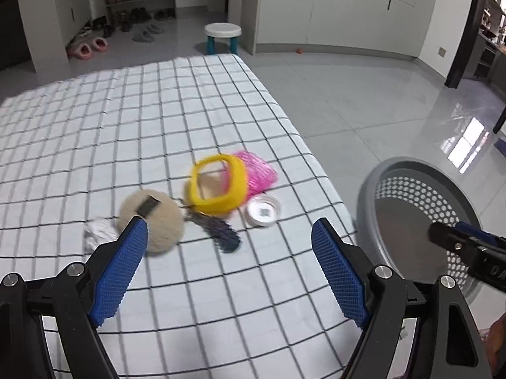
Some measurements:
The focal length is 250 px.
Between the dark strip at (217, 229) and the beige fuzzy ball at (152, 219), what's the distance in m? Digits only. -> 0.072
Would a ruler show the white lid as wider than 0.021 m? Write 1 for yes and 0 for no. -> 1
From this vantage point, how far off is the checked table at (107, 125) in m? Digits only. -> 0.398
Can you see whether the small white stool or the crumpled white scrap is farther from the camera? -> small white stool
